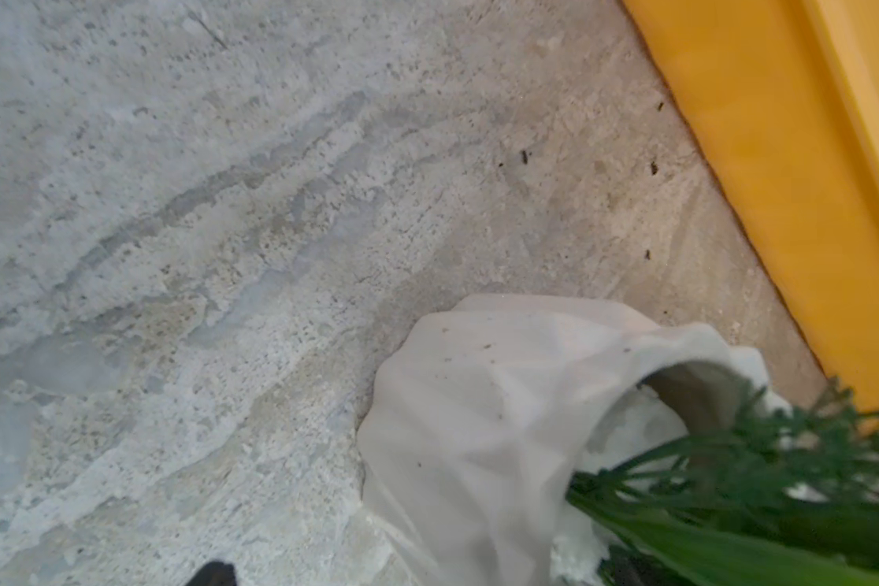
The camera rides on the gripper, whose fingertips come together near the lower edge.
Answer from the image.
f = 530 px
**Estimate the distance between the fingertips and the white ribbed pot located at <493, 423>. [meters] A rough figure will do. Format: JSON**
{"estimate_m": 0.03}

